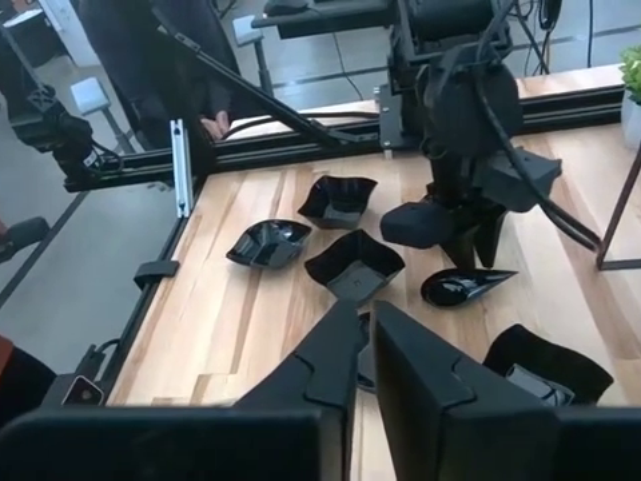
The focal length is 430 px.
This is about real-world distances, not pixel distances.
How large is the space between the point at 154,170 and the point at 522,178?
624 mm

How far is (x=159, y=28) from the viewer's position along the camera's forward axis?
1.912 ft

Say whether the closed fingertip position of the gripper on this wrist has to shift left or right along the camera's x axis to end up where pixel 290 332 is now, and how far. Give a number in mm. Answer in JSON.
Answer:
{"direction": "left", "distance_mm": 44}

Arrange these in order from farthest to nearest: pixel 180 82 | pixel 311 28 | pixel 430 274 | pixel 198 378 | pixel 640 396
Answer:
pixel 311 28, pixel 180 82, pixel 430 274, pixel 198 378, pixel 640 396

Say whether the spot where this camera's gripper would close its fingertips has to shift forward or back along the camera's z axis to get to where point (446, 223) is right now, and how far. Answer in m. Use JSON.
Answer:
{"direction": "forward", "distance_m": 0.283}

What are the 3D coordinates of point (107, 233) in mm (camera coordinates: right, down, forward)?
(-1024, -35, 2074)

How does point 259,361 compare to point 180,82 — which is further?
point 180,82

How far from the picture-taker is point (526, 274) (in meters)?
0.465

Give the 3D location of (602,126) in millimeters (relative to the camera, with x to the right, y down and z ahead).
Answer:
(407, -165, 619)

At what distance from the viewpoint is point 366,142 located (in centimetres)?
67.7

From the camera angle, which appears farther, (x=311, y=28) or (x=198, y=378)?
(x=311, y=28)

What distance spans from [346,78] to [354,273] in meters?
2.322

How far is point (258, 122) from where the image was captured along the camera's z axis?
30.70 inches

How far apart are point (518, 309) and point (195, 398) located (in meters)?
0.340

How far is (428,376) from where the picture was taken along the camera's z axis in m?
0.067

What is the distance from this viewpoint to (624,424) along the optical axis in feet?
0.113

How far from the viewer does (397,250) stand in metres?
0.527

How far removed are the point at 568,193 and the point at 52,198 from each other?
101.39 inches

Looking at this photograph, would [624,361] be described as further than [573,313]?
No

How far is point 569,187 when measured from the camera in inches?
21.38

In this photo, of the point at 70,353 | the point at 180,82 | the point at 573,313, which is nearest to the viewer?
the point at 573,313

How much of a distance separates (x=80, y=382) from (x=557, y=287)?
49.2 centimetres

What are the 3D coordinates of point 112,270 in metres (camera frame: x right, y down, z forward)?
(-0.891, 0.129, 1.851)

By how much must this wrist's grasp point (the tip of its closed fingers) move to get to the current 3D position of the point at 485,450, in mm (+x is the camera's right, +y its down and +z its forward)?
(8, 4, -61)

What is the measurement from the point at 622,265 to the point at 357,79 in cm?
232.0

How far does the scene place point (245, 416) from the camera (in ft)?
0.114

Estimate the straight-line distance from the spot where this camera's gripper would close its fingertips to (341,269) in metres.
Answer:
0.396
